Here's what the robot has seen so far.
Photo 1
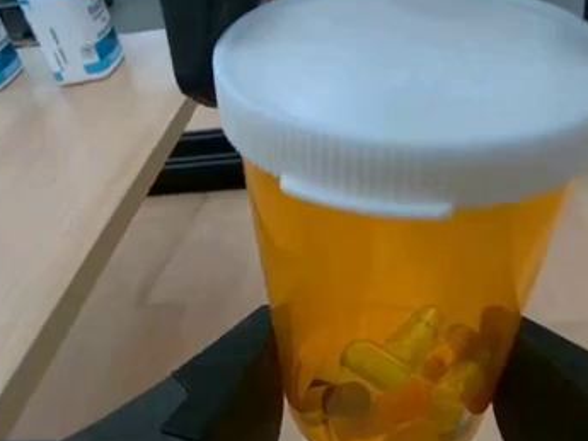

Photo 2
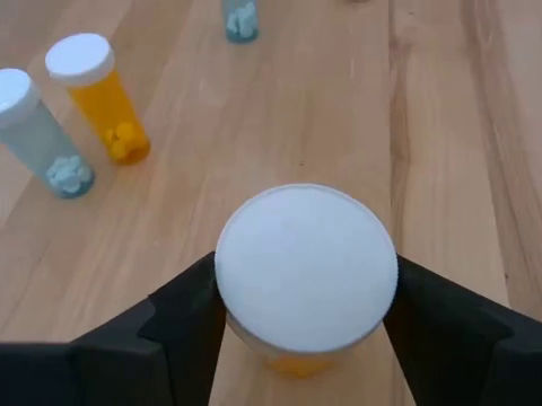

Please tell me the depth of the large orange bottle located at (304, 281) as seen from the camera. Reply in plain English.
About 9 cm.
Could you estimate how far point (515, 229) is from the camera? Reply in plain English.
17 cm.
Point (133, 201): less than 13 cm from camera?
nope
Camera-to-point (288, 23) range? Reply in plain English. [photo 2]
The camera is 25 cm from point (288, 23).
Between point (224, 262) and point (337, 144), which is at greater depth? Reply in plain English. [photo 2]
Probably point (337, 144).
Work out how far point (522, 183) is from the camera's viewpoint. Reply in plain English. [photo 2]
Estimated at 18 cm.
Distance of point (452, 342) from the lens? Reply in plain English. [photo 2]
7 cm.
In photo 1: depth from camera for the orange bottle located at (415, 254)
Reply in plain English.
About 6 cm.
